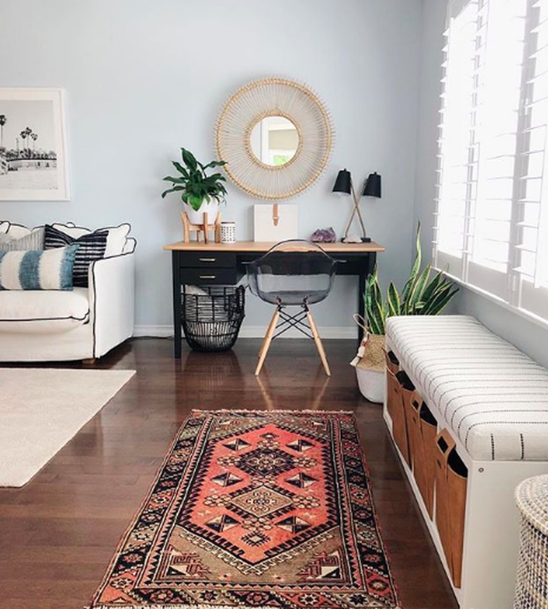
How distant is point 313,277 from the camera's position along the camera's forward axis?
4.14 m

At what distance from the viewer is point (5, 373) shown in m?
3.87

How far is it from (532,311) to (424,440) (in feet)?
2.02

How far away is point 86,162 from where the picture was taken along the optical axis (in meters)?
4.77

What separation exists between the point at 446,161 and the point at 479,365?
1.76 metres

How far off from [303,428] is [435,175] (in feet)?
6.44

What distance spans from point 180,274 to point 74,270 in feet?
2.38

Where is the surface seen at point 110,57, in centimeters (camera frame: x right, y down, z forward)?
(-119, -180, 464)

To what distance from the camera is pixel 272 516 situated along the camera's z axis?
86.5 inches

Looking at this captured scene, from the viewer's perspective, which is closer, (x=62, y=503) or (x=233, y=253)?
(x=62, y=503)

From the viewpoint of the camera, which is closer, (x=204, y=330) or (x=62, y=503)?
(x=62, y=503)

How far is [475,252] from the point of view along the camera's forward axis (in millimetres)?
2971

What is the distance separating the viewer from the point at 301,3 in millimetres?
4520

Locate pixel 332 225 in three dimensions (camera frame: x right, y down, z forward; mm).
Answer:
(440, -593, 4777)

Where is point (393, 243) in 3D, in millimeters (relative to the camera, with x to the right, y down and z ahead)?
(896, -463, 4789)

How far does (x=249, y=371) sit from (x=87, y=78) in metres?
2.50

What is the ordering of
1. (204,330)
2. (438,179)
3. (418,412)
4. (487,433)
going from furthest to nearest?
1. (204,330)
2. (438,179)
3. (418,412)
4. (487,433)

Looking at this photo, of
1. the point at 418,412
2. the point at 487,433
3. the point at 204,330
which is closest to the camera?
the point at 487,433

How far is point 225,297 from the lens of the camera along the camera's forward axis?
4.45 metres

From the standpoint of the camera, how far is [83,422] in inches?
121

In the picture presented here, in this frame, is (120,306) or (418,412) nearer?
(418,412)

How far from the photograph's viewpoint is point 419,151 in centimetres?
457

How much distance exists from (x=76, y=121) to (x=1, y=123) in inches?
21.6
